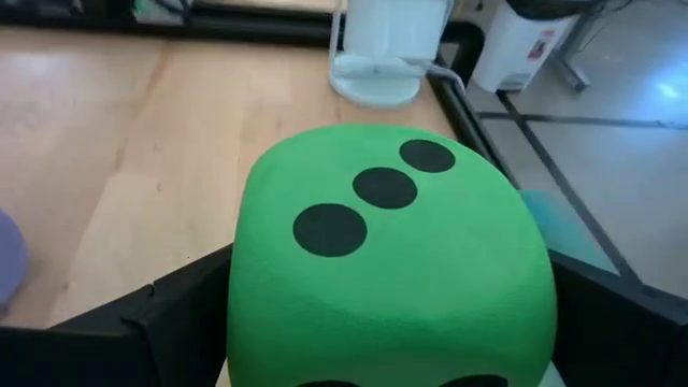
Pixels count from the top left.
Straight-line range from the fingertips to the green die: 1.6in.
